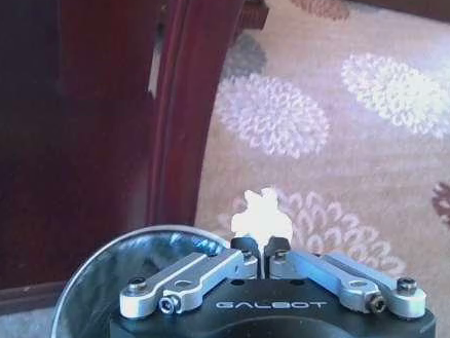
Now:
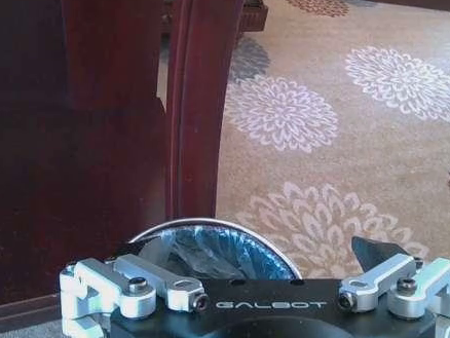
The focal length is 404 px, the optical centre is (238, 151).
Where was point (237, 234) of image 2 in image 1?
[215, 245]
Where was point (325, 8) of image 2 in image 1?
[327, 10]
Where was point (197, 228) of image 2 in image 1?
[174, 236]
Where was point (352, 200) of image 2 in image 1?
[336, 210]
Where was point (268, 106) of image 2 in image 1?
[261, 107]
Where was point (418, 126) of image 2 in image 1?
[408, 140]
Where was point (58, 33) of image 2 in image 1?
[51, 19]
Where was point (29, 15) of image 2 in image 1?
out of view
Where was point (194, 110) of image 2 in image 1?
[181, 116]
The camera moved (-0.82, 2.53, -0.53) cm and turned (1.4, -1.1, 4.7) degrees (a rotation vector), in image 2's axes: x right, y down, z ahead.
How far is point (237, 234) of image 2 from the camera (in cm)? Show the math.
Same point in image 1: (215, 245)
Lens distortion: small
Corrected for the turn = (215, 245) rotated by (-1.4, 1.1, -4.7) degrees = (231, 257)
Parallax in y = 257 − 234 = 23 px
Pixels from centre = 257 − 151 = 106 px
Depth = (focal length × move down − pixels from centre × move ahead) ÷ parallax = (404 × 2.53 − 106 × (-0.53)) ÷ 23 = (1022.12 − (-56.18)) ÷ 23 = 1078.3 ÷ 23 = 46.9 cm
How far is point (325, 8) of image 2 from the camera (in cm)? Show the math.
Same point in image 1: (327, 10)
Lens distortion: small
Corrected for the turn = (327, 10) rotated by (-1.4, 1.1, -4.7) degrees = (323, 13)
Parallax in y = 13 − 8 = 5 px, too small to triangulate
Depth ≈ 172.0 cm
